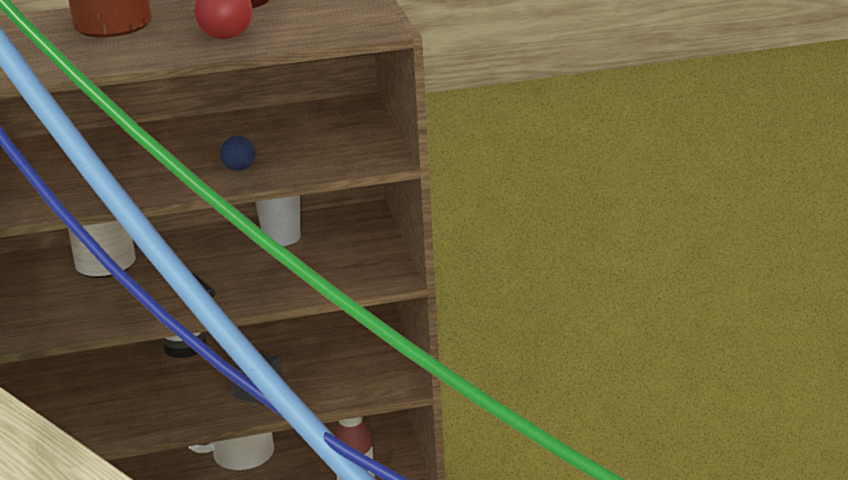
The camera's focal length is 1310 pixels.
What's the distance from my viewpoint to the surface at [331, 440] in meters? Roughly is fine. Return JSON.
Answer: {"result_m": 0.3}
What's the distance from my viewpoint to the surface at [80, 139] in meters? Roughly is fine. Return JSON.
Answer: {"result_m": 0.3}
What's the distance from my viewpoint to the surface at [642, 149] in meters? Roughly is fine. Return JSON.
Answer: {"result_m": 3.0}
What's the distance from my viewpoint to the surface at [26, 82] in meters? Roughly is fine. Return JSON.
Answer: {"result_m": 0.3}
